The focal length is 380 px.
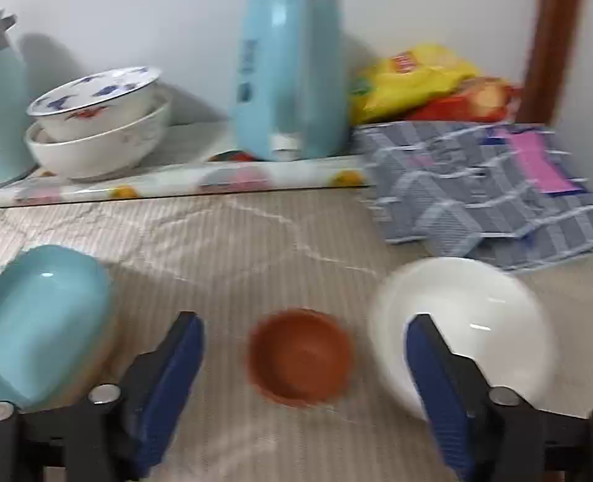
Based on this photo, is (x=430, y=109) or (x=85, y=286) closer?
(x=85, y=286)

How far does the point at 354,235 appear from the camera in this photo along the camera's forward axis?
36.8cm

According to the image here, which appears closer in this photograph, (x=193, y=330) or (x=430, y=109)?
(x=193, y=330)

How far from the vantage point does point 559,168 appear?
1.205 ft

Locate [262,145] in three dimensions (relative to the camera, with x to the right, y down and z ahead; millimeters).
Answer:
(-40, -109, 426)

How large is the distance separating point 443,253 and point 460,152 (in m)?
0.144

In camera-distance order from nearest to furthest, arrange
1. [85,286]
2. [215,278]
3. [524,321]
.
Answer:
[524,321] < [85,286] < [215,278]

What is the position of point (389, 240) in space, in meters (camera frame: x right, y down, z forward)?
(0.087, 0.000, 0.353)

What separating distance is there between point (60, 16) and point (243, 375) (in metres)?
0.543

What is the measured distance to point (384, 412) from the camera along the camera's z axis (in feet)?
0.779

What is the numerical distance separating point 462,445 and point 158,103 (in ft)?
1.566

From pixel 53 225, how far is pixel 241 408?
300 millimetres

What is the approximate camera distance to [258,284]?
321 millimetres

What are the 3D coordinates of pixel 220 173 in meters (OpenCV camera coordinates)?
(-0.082, -0.071, 0.396)

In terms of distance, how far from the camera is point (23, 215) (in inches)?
14.95

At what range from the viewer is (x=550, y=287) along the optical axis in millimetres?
315

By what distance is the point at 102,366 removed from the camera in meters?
0.244

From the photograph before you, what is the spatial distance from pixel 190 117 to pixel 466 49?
0.451m

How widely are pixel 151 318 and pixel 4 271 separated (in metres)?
0.150

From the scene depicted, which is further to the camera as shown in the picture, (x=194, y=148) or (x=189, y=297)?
(x=194, y=148)

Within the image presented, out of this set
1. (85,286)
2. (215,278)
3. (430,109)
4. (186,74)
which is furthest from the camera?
(186,74)

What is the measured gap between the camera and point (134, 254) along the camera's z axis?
13.47 inches

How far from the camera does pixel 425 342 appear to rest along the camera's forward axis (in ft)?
0.304
